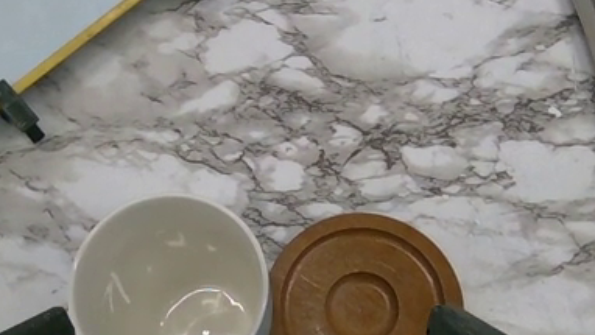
> If I jog the gripper right, will it be heading toward the brown saucer at column 359, row 282? Format: JSON
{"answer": true}
> Say the robot moves its gripper 0.08 metres forward in the direction it's pointing. Would the fingertips end up short of where they'd be level with the brown saucer at column 359, row 282? Format: JSON
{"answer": true}
